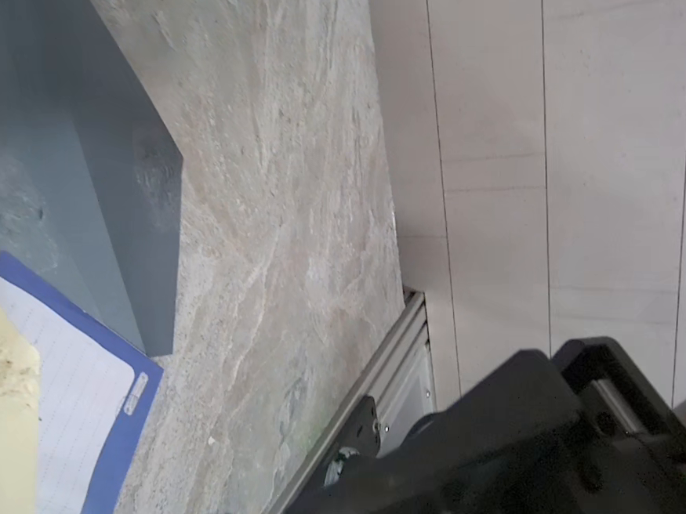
**Tell me the distance from the viewpoint to pixel (602, 20).
(A) 15.6 cm (B) 57.7 cm (C) 30.0 cm**
(B) 57.7 cm

**Estimate how far pixel (602, 20) lies from pixel (401, 103) in the physical scene.
(A) 12.8 cm (B) 22.9 cm (C) 41.2 cm (D) 74.1 cm**
(B) 22.9 cm

**Length of the straight line joining pixel (44, 403) and pixel (440, 106)?
(A) 55.9 cm (B) 88.6 cm**
(A) 55.9 cm

**what is distance of pixel (401, 103) to the camera
(A) 69.2 cm (B) 134.4 cm (C) 260.9 cm (D) 506.4 cm**
(A) 69.2 cm

**how far apart pixel (565, 421) and pixel (628, 147)
(A) 32.0 cm (B) 10.4 cm (C) 18.3 cm (D) 55.9 cm**
(D) 55.9 cm

**Depth reading at pixel (565, 421)?
(A) 13.8 cm (B) 9.0 cm**
(A) 13.8 cm

**What distance is pixel (44, 403) from the camera at?
(A) 41.8 cm (B) 15.1 cm (C) 69.5 cm (D) 25.1 cm**
(D) 25.1 cm

**Tell me the distance from the viewpoint to pixel (107, 198).
(A) 53.2 cm (B) 14.1 cm (C) 27.4 cm**
(C) 27.4 cm

